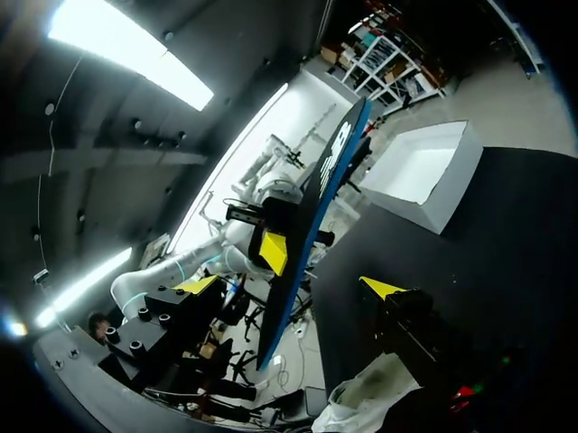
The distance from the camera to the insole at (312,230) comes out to 0.11 m.
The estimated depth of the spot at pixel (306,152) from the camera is 4.07 m.
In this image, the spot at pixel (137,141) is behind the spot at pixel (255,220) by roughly 1.77 m.
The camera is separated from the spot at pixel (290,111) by 4.27 m.
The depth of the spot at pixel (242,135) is 4.34 m.
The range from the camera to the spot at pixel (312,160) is 4.12 m.
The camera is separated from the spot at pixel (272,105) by 4.24 m.
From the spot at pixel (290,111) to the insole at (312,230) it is 4.86 m.
